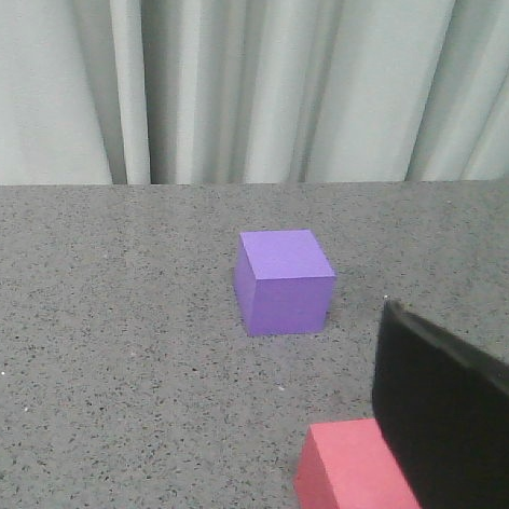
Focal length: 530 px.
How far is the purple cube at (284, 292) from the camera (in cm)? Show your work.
Real size ≈ 8.1 cm
Opposite edges: (283, 231), (286, 332)
Size in the image = √((286 - 283)² + (332 - 231)²) = 101 px
Depth = focal length × real size / size in the image = 530 × 8.1 / 101 = 42.5 cm
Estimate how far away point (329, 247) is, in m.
0.523
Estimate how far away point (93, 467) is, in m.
0.329
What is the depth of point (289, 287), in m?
0.394
